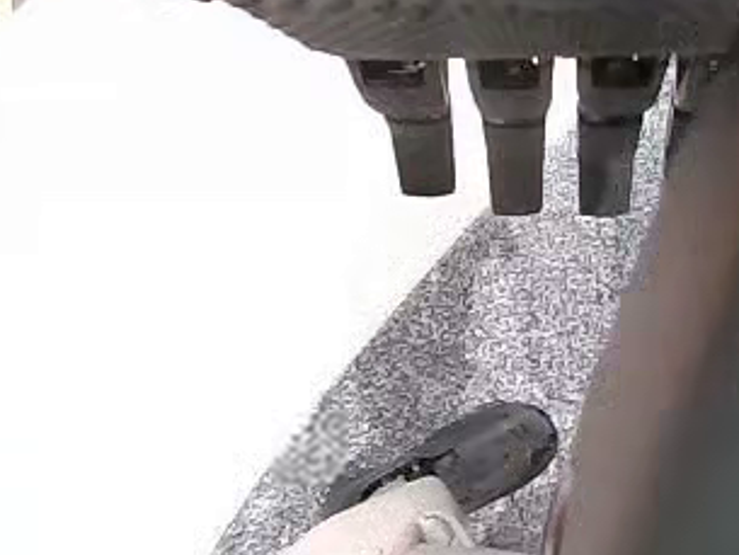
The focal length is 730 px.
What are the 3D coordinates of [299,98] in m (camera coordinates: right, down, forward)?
(-0.059, -0.157, 0.666)

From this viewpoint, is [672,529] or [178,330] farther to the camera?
[178,330]

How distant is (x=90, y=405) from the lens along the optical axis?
643 mm

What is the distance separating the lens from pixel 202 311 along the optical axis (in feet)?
2.116

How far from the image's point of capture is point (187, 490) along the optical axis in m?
0.624

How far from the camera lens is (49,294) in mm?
661

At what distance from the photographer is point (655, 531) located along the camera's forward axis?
0.087 m

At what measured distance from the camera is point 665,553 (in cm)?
8.7

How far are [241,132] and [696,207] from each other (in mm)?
621

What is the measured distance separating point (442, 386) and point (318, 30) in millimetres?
550

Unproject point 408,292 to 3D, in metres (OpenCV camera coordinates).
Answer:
(0.034, 0.013, 0.631)

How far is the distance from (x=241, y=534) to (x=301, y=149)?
12.39 inches

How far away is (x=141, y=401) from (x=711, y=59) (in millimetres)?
617

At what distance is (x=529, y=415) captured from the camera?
23.33 inches

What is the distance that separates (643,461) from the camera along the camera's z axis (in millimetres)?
85

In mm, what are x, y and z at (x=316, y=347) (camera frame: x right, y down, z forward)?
(-41, 57, 631)

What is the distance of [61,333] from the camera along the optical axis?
655mm

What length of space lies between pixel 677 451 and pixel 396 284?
55.4 cm

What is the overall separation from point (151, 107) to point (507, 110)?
0.575 m

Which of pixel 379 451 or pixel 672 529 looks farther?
pixel 379 451
